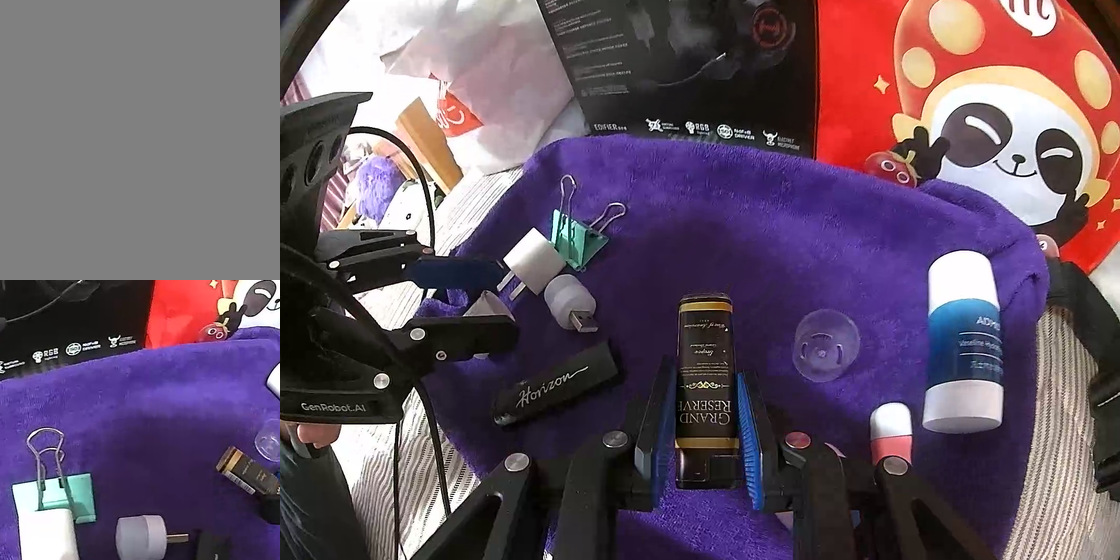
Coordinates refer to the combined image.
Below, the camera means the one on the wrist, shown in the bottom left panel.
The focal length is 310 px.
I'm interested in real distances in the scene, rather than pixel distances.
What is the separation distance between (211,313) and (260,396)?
0.267 ft

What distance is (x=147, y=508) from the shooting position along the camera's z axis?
16.7 cm

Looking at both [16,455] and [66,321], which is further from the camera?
[66,321]

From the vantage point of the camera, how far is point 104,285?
0.678 ft

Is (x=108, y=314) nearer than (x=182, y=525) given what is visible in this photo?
No

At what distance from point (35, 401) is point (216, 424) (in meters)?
0.13

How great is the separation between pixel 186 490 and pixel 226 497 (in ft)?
0.09

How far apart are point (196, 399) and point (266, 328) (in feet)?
0.36

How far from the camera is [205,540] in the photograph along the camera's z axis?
0.488ft

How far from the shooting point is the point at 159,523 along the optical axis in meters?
0.14

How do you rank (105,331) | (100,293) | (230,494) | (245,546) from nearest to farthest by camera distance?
(245,546) → (230,494) → (100,293) → (105,331)

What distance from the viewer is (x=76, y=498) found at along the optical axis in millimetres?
150

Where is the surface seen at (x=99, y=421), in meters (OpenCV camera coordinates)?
(-0.027, 0.001, 0.202)

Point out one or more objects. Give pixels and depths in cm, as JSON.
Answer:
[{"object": "purple towel", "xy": [150, 410], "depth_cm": 21.7}, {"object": "teal binder clip", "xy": [70, 495], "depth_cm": 14.9}, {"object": "white USB light", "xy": [140, 544], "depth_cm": 13.4}, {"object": "white plug", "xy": [51, 542], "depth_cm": 12.1}]

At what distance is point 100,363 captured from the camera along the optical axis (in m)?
0.20

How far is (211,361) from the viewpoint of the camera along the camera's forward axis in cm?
23.7

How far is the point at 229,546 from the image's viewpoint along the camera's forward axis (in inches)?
5.99

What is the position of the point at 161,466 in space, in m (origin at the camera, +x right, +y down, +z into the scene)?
(0.013, 0.029, 0.188)
